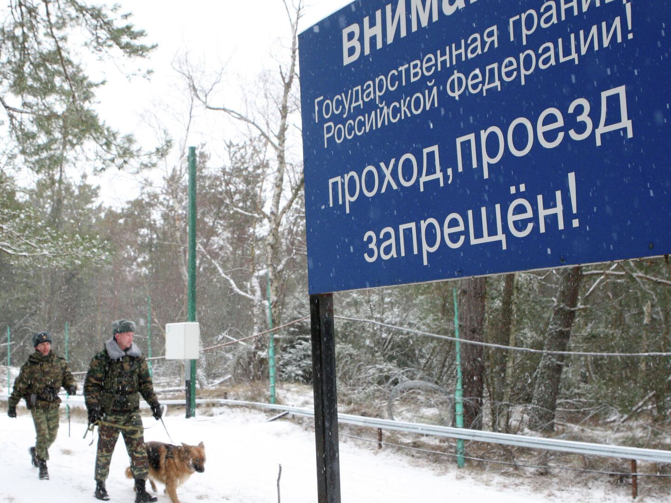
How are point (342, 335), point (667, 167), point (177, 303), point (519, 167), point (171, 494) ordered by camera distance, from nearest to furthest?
point (667, 167) < point (519, 167) < point (171, 494) < point (342, 335) < point (177, 303)

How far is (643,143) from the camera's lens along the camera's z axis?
87.4 inches

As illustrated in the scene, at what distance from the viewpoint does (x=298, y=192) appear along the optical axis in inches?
688

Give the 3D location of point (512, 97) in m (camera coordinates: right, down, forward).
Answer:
(0.68, -0.60, 2.60)

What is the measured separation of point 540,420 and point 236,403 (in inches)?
227

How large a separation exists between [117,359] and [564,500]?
4.93 m

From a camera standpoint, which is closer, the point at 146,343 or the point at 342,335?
the point at 342,335

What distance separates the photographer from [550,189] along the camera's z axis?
2464 mm

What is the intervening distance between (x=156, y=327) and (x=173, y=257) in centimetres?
304

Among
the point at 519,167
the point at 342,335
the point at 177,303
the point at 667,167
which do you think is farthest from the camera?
the point at 177,303

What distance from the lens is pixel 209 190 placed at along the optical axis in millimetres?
24544

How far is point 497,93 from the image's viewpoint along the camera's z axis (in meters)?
2.65

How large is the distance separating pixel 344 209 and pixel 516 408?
7.49 meters

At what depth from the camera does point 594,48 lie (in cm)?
237

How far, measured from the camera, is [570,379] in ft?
37.0

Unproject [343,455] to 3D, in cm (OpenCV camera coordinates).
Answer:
(10, 289, 941)

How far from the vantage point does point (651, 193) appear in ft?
7.20

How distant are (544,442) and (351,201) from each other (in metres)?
5.46

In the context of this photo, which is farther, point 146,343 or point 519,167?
point 146,343

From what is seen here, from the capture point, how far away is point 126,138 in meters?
8.82

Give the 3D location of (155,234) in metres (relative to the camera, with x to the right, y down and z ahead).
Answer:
(-7.66, -0.72, 27.96)

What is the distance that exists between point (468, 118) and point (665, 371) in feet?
24.5

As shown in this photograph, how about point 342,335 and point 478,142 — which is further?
point 342,335
